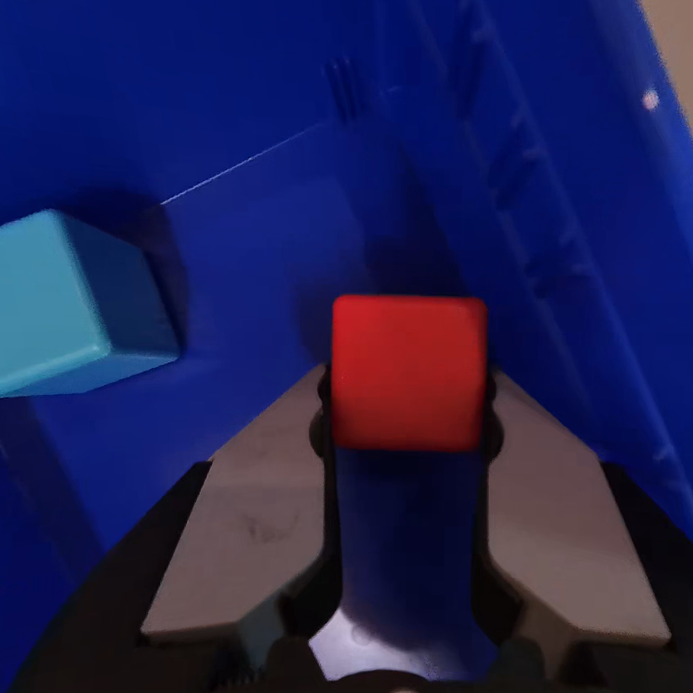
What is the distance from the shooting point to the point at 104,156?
0.151 m

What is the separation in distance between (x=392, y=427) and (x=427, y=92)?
0.089 m

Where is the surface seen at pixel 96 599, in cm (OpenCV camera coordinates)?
(-3.6, 3.8, 6.8)

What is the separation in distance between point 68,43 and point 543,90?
0.341 feet

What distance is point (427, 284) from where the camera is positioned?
0.161 meters

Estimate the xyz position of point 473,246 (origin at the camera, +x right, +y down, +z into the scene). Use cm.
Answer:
(4.1, -2.9, 13.7)

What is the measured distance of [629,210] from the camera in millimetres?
68

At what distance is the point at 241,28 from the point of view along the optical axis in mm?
129

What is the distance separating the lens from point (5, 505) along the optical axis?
171mm

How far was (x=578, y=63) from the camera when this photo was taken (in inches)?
2.68

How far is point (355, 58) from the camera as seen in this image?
149 mm

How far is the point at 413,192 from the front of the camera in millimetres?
163

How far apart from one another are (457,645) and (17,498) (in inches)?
6.79

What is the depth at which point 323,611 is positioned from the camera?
7.1 cm

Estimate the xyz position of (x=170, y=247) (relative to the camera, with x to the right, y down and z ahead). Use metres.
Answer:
(-0.060, -0.033, 0.177)
